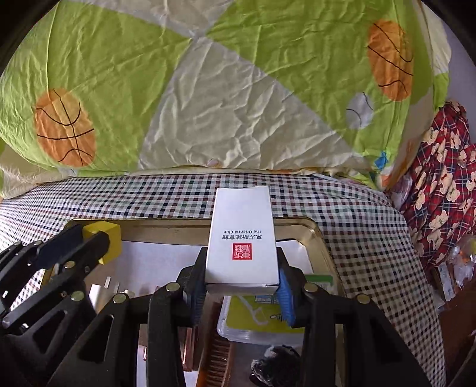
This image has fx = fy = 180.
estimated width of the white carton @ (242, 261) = 40 mm
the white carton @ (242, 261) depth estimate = 99 mm
